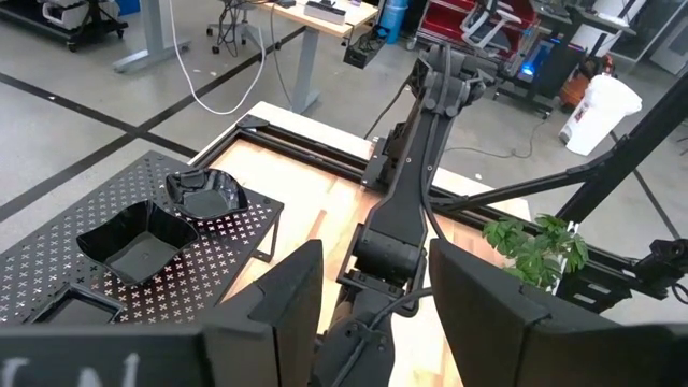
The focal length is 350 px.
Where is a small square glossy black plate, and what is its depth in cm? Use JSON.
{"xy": [140, 240], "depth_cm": 39.2}
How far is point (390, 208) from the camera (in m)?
0.36
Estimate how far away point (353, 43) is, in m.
2.03
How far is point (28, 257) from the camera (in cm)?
35.1
